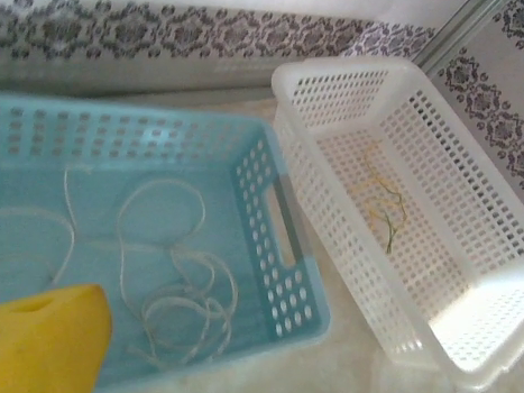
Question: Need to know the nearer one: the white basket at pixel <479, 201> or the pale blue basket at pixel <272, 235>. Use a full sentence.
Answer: Of the white basket at pixel <479, 201> and the pale blue basket at pixel <272, 235>, the camera is closer to the pale blue basket.

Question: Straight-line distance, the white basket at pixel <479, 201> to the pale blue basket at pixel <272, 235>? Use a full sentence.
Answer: Going straight from the white basket at pixel <479, 201> to the pale blue basket at pixel <272, 235> covers 29.9 centimeters.

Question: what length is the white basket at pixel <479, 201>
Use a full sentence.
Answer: Along its longest axis, the white basket at pixel <479, 201> measures 35.3 centimeters.

